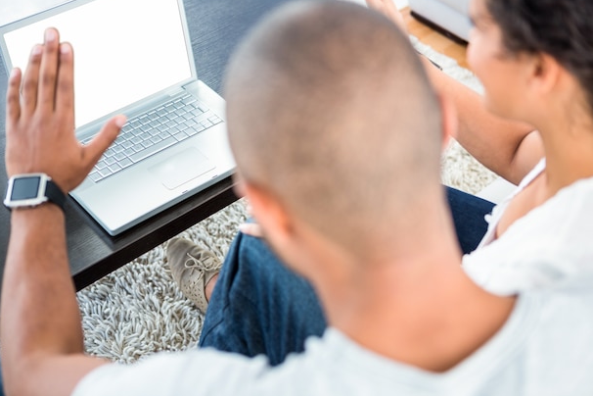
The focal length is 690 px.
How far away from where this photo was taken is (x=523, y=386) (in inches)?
25.6

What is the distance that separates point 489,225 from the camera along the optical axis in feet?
3.57

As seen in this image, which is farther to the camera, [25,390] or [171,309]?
[171,309]

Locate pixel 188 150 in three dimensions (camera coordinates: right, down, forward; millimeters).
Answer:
(-208, -91, 1338)

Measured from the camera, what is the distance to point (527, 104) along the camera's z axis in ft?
2.84

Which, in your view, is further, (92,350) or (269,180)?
(92,350)

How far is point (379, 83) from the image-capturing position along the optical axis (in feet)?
2.00

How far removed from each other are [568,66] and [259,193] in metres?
0.39

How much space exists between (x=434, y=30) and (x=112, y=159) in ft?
5.41

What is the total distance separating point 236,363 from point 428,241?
22 cm

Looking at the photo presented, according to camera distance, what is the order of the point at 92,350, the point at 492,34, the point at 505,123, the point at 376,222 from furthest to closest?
the point at 92,350 > the point at 505,123 > the point at 492,34 > the point at 376,222

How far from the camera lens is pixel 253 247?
1.11 meters

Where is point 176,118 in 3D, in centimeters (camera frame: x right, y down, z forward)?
(-24, -16, 139)

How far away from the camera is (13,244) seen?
3.17ft

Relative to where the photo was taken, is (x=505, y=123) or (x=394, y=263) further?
(x=505, y=123)

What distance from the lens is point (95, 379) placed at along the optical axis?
0.75m

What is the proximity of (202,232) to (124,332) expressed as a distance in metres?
0.34

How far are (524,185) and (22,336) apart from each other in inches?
29.6

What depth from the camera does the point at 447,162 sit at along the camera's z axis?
208 cm

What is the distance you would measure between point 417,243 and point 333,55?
0.19 m

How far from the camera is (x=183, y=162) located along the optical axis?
1.31 meters

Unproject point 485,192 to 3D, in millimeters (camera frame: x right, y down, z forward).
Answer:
(368, -10, 1350)

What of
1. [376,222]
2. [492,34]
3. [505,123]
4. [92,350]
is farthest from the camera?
[92,350]
